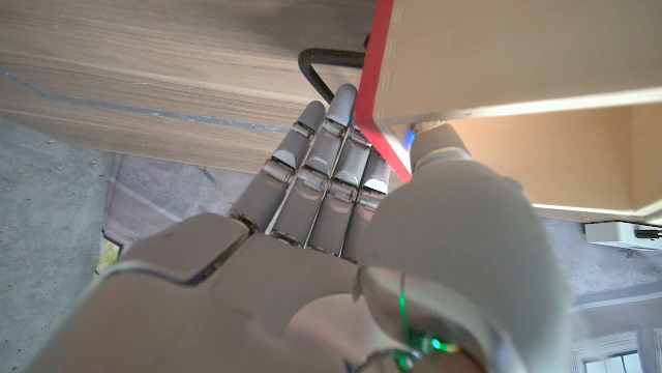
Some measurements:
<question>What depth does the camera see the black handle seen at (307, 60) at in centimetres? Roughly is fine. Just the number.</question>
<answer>18</answer>
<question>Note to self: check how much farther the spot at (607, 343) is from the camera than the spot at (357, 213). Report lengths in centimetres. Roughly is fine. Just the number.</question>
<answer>43</answer>
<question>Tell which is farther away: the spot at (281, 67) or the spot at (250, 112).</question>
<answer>spot at (250, 112)</answer>
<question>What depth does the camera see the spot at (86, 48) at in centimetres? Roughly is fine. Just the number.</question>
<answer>23</answer>
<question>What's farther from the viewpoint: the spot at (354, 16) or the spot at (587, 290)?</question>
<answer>spot at (587, 290)</answer>
